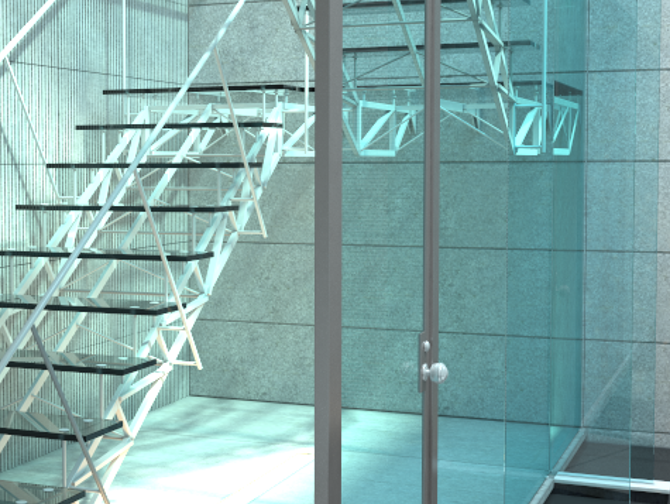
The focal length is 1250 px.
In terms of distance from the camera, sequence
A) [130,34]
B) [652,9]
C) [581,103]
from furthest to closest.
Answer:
[130,34] → [652,9] → [581,103]

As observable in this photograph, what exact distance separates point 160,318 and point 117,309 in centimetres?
23

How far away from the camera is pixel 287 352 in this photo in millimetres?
6315

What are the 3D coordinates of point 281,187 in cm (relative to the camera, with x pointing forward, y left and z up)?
(627, 27, 33)

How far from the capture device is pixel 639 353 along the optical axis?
4.87 metres

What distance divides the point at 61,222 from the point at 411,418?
2.65 meters

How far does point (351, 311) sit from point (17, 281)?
2.72 m

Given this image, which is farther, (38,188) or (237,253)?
(237,253)

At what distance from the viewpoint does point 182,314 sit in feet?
13.5

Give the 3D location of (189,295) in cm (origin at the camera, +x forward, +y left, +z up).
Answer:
(461, 54, -16)

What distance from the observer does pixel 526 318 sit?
13.3 ft

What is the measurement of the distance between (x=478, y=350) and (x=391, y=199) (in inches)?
40.7

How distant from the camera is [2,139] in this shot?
475cm

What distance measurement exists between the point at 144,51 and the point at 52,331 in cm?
152

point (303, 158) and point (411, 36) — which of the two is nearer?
point (411, 36)

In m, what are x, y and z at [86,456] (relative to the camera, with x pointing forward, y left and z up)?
(3.53, 0.71, -0.59)

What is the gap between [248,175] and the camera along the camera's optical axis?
4660 mm

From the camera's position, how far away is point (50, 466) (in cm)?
493

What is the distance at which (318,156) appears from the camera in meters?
2.31

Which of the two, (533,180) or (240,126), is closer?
(533,180)

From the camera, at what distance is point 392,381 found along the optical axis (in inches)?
110

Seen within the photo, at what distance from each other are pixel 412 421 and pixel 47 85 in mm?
2718

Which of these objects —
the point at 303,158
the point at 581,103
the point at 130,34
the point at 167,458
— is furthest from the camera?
the point at 303,158
